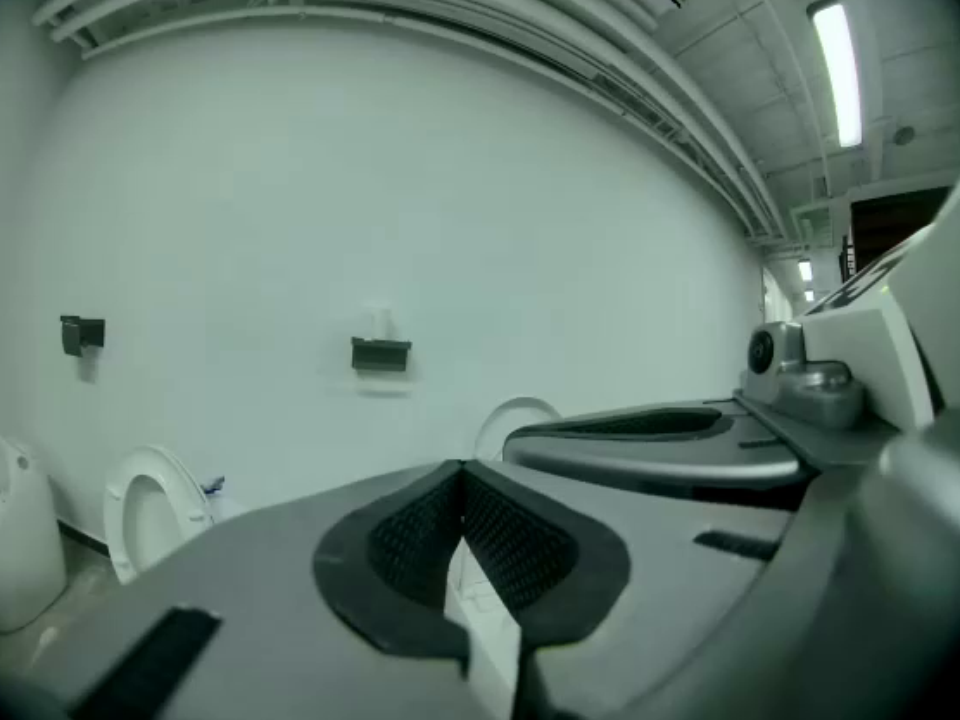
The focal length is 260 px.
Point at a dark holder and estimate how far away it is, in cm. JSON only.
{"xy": [368, 353], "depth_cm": 79.0}
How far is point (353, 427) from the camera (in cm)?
78.9
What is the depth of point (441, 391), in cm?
87.8
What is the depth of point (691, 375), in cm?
140.9
